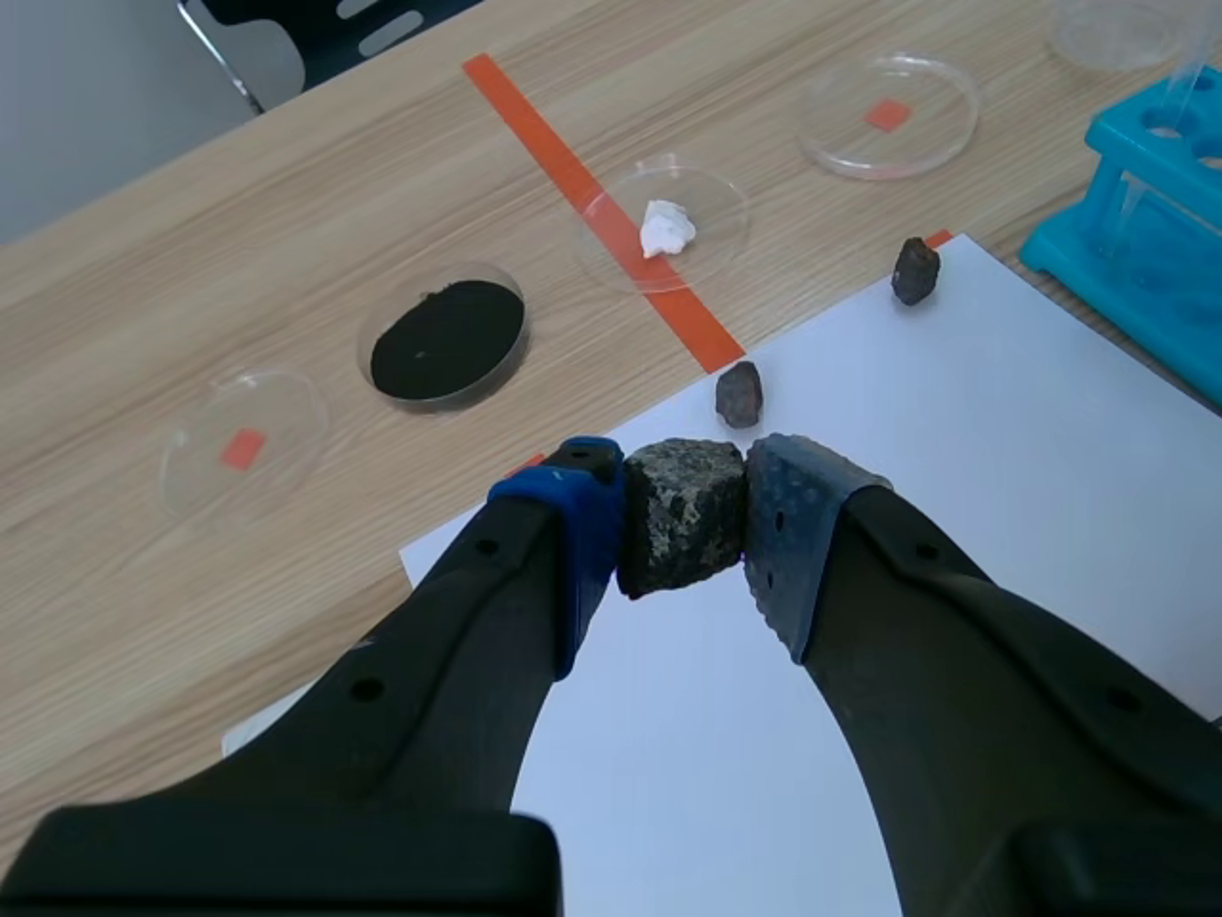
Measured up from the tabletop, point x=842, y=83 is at 0 mm.
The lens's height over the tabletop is 275 mm.
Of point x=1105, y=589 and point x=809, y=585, point x=809, y=585 is higher.
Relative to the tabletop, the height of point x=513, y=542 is 185 mm.
